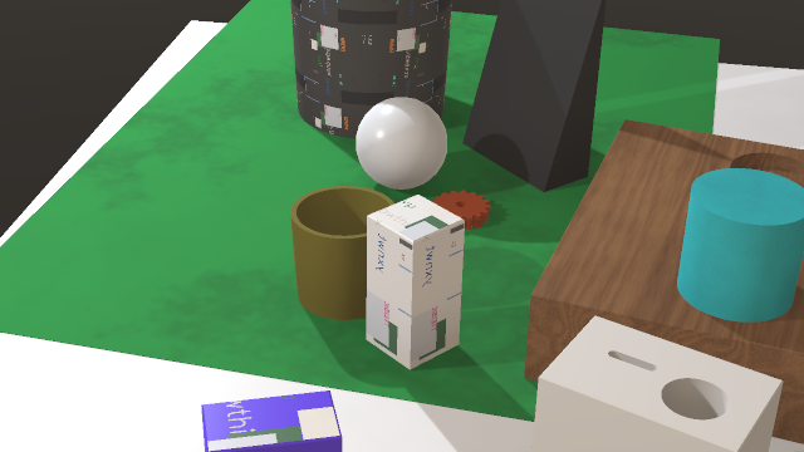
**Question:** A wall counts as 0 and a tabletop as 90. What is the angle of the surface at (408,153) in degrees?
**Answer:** 13°.

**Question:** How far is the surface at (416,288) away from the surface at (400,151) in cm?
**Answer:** 16.7 cm.

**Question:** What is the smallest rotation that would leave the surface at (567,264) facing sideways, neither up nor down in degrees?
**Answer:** 90°.

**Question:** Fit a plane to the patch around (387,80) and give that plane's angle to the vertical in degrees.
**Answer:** 2°.

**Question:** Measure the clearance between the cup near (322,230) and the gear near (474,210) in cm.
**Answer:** 6.6 cm.

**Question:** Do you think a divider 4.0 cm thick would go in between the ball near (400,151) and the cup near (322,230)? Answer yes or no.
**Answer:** Yes.

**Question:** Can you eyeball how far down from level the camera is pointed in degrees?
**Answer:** 30°.

